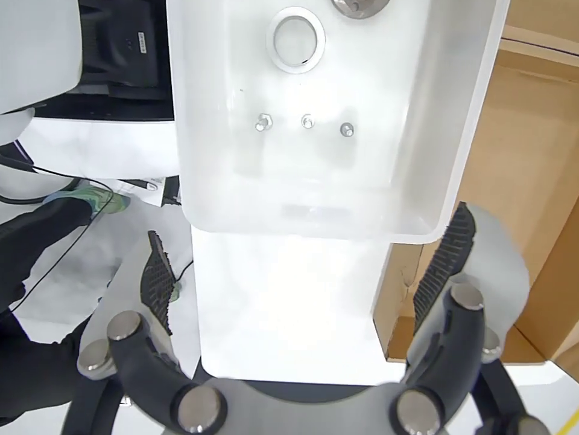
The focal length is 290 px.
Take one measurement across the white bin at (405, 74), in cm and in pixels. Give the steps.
Actual size ≈ 19.3 cm
Edge pixels: (172, 74), (489, 74)
Size in the image = 489 - 172 = 317 px
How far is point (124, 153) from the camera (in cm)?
63.5
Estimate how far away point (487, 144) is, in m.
0.28
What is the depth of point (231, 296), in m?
0.37
